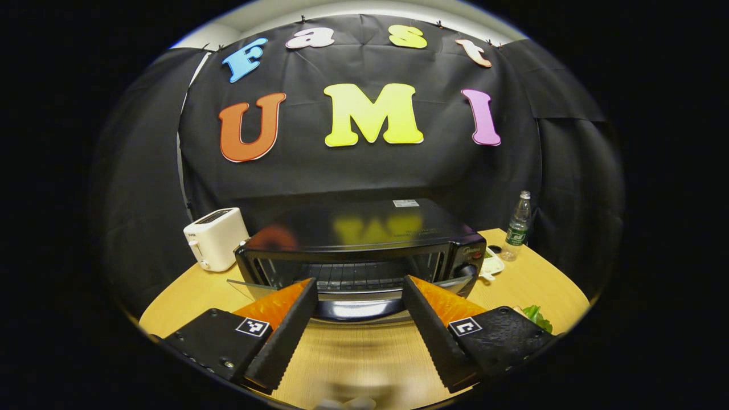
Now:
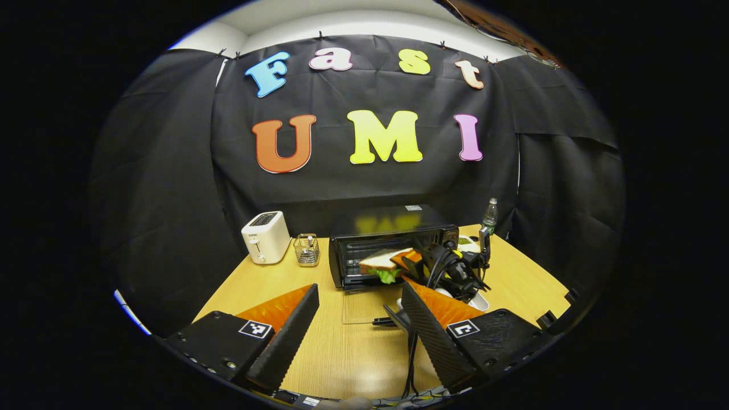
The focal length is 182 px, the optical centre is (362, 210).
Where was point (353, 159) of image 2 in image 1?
[329, 141]
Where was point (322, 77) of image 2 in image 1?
[298, 55]
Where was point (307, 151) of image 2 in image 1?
[273, 134]
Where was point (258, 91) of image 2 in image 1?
[231, 76]
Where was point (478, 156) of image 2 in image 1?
[496, 140]
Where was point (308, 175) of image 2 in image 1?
[275, 163]
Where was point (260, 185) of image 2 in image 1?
[222, 177]
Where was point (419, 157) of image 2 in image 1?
[419, 138]
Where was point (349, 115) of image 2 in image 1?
[327, 89]
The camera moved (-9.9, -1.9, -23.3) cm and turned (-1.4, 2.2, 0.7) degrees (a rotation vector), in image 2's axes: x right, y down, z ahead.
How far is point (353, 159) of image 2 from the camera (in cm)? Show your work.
Match in image 1: (329, 141)
Lens distortion: too large to triangulate
Depth by eye ≈ 80.5 cm
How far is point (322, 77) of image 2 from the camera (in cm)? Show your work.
Match in image 1: (298, 55)
Lens distortion: too large to triangulate
Depth by eye ≈ 66.0 cm
